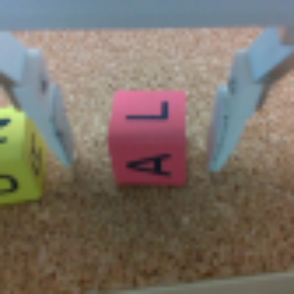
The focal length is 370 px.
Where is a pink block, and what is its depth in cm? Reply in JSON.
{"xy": [148, 131], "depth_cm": 16.6}
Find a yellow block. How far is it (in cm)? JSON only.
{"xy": [22, 152], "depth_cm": 16.5}
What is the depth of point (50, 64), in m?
0.259
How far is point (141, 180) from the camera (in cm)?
18.5
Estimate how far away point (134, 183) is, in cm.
18.9
